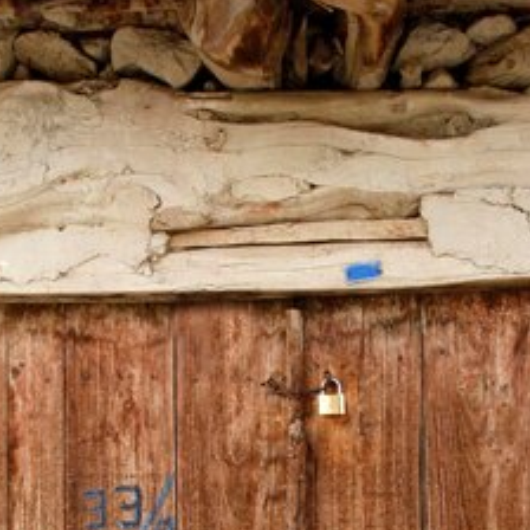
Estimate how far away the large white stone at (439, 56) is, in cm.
190.9
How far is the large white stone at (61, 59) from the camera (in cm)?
197.9
